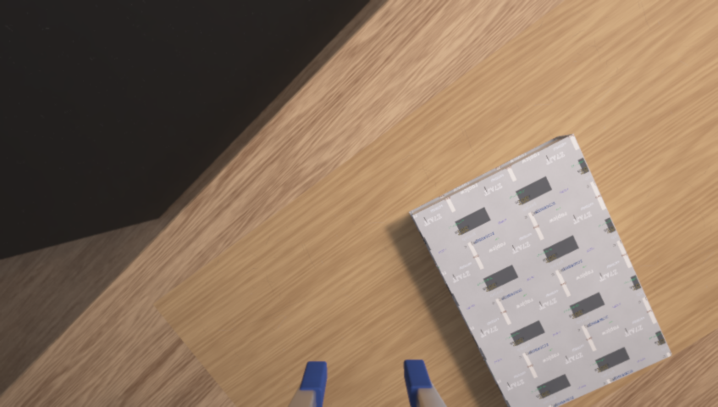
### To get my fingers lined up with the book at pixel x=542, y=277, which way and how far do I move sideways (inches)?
5.5 inches to the right

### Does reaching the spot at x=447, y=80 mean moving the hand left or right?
Right

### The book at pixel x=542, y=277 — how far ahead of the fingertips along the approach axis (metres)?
0.117 metres

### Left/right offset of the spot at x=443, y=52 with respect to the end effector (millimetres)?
63 millimetres to the right

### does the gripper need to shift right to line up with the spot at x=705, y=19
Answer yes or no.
Yes

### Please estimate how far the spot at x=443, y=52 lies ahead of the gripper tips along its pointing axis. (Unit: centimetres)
13.5 centimetres

